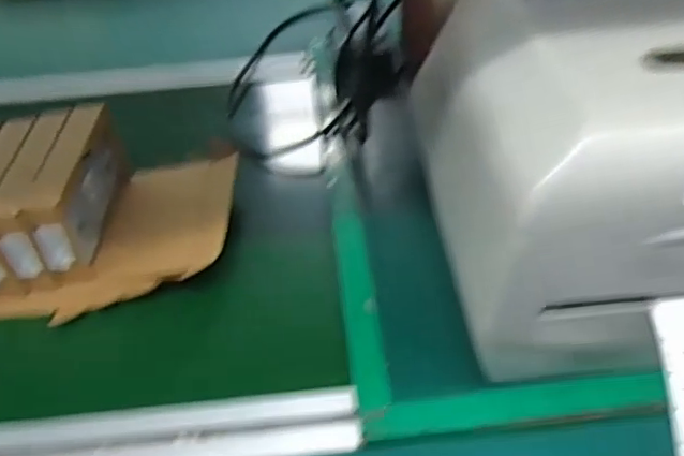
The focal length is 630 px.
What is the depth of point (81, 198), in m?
0.49
